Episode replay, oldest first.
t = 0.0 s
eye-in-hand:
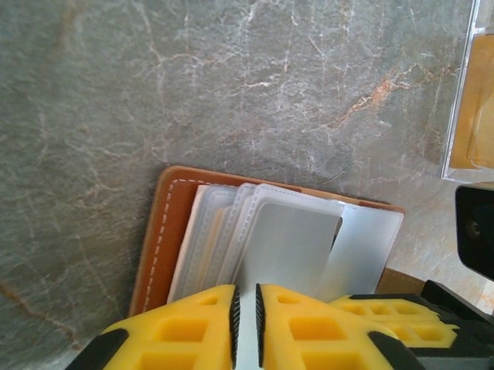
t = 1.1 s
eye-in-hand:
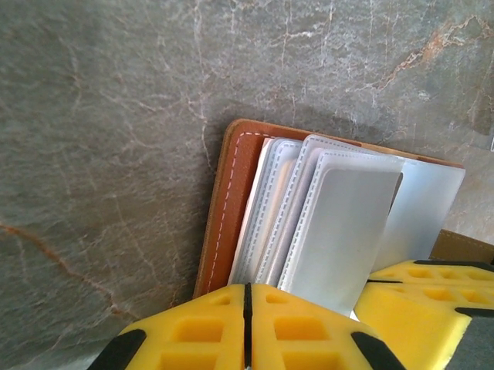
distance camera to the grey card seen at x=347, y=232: 11.0 cm
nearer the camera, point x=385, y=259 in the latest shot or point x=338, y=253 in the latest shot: point x=338, y=253 in the latest shot
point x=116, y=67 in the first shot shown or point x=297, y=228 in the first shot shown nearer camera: point x=116, y=67 in the first shot shown
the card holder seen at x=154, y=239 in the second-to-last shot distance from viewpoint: 8.1 cm
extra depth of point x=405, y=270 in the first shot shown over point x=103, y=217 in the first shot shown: 15.9 cm
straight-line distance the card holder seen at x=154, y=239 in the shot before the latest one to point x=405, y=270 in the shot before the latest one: 22.0 cm
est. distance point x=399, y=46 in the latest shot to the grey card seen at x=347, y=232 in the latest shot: 7.1 cm
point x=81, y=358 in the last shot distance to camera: 8.0 cm
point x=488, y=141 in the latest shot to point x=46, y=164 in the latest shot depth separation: 13.4 cm
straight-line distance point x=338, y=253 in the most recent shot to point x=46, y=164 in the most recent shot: 9.5 cm
